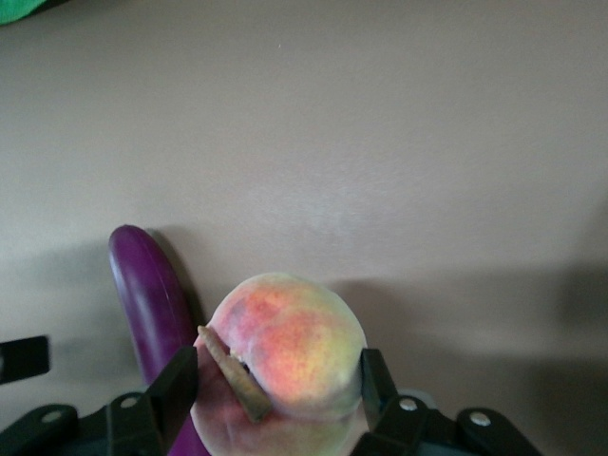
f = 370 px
**Question:** The peach at (290,347) is how far from the camera (meters)? Return JSON.
**Answer:** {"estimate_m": 0.131}

**Question:** How far is the point at (589,52) located from the point at (558,394) (meters)? Return JSON.
**Answer:** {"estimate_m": 0.180}

**Question:** What depth would a depth sensor at the camera report for the eggplant at (147,295) (meters)? Return JSON.
**Answer:** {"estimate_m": 0.237}

**Question:** Along the viewing direction, how far away is the point at (282,186) (meters)? Return JSON.
**Answer:** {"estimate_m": 0.247}

**Question:** In this picture, how far from the camera is the point at (275,254) (meters)? Return JSON.
**Answer:** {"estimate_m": 0.245}

**Question:** What's the depth to the point at (589,52) (meters)? Return JSON.
**Answer:** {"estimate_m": 0.191}

